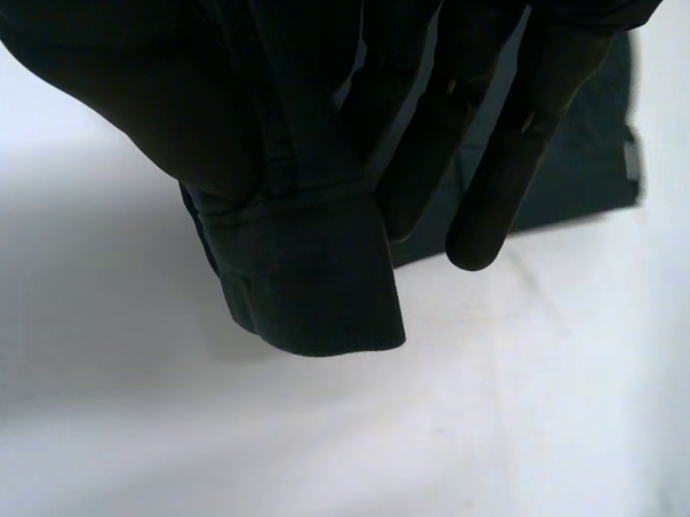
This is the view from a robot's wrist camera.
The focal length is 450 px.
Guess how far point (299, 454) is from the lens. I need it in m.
about 0.226 metres
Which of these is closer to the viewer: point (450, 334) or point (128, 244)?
point (128, 244)
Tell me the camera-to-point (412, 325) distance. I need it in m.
about 0.259 metres
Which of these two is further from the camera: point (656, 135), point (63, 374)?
point (656, 135)
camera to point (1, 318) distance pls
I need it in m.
about 0.183 metres
